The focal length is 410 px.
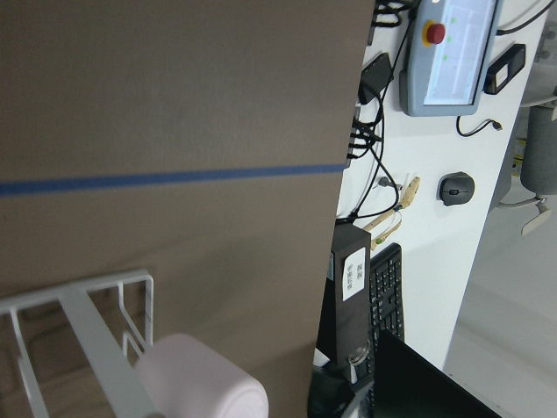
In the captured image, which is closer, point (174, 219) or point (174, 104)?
point (174, 104)

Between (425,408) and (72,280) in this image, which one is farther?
(425,408)

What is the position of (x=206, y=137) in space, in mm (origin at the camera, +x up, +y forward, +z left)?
(64, 360, 64)

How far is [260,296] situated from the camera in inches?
18.53

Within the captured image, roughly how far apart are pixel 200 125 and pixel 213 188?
62 millimetres

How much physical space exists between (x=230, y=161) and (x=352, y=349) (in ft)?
1.558

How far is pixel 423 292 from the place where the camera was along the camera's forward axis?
964mm

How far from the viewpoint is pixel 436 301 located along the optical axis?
3.369 ft

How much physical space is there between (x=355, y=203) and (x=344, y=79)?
28.8 centimetres

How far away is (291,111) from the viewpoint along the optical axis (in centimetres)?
40.9

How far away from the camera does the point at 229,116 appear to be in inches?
14.45

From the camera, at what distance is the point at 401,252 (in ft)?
2.672

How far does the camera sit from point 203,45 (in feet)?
1.084

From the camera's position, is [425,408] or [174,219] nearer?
[174,219]

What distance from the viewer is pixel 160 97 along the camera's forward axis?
0.324 metres

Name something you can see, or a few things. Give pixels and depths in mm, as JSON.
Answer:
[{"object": "keyboard", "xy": [383, 297], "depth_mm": 814}]

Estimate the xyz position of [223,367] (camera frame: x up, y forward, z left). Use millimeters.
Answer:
(-110, 281, 38)

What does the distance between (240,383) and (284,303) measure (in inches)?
9.33
